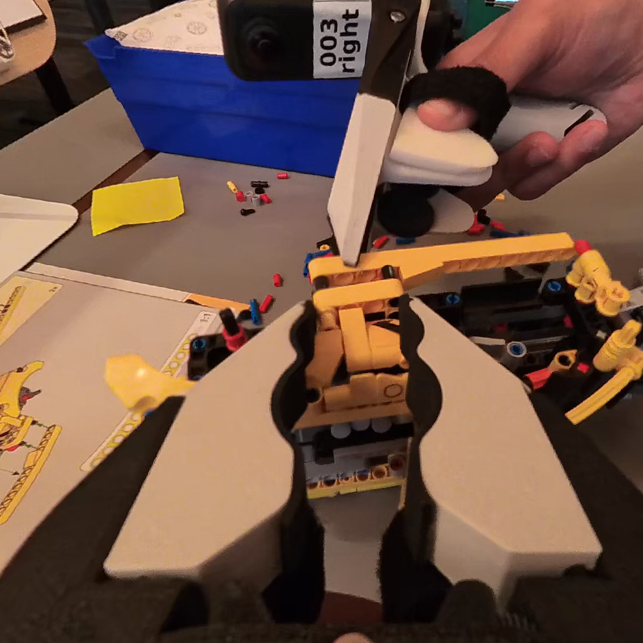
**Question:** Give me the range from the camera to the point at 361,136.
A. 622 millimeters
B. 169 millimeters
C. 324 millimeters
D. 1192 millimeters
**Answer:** B. 169 millimeters

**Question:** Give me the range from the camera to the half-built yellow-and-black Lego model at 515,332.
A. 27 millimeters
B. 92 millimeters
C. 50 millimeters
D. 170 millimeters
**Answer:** D. 170 millimeters

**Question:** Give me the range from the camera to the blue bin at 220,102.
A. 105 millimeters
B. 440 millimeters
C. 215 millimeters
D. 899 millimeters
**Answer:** B. 440 millimeters

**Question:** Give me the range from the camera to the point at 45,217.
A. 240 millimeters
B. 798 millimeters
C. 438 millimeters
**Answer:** C. 438 millimeters

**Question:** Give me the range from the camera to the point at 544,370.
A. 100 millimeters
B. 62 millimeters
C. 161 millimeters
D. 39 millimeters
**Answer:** C. 161 millimeters

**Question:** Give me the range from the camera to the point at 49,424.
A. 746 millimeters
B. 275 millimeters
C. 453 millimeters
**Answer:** B. 275 millimeters

